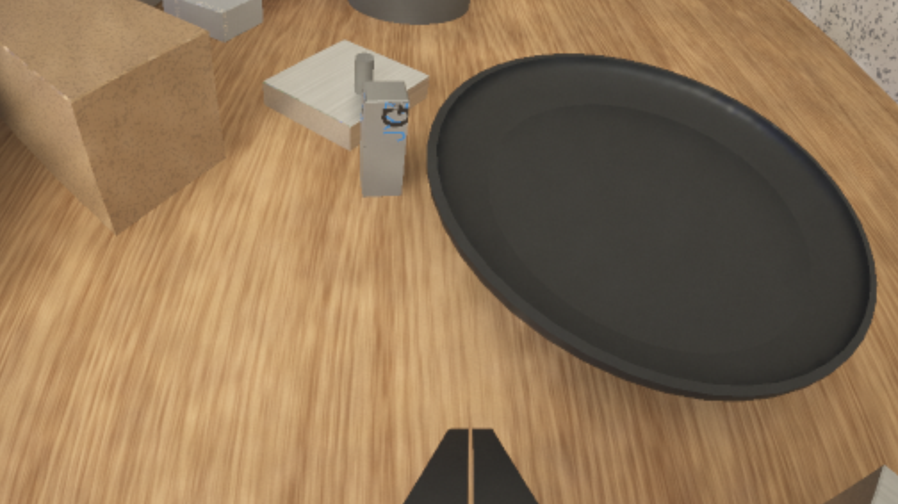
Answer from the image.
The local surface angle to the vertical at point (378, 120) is 0°.
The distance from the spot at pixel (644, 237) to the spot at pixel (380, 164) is 13.0cm.
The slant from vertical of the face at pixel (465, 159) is 69°.
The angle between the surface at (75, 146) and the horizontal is 89°.
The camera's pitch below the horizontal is 47°.
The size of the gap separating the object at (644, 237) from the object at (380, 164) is 1.0cm.
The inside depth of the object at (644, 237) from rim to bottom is 1.9cm.
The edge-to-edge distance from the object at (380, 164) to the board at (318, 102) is 2.0cm.
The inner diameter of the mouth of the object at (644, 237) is 24.1cm.
